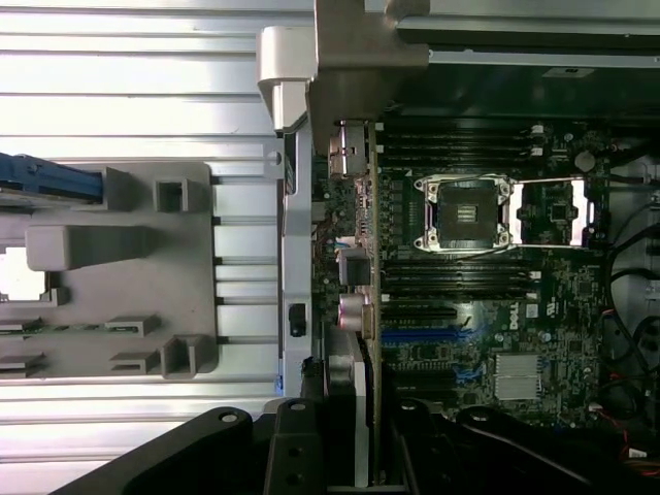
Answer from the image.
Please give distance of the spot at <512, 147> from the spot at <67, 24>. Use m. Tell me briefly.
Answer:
The distance of the spot at <512, 147> from the spot at <67, 24> is about 0.441 m.
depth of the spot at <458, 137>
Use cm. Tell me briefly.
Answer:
From the viewpoint of this photo, the spot at <458, 137> is 38.1 cm away.
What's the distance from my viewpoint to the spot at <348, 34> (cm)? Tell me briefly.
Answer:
In this image, the depth of the spot at <348, 34> is roughly 9.5 cm.
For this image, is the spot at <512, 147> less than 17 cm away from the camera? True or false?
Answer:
False.
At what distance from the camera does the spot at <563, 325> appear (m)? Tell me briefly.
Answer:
The spot at <563, 325> has a depth from the camera of 0.397 m.
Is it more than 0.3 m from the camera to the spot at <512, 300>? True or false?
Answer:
True.
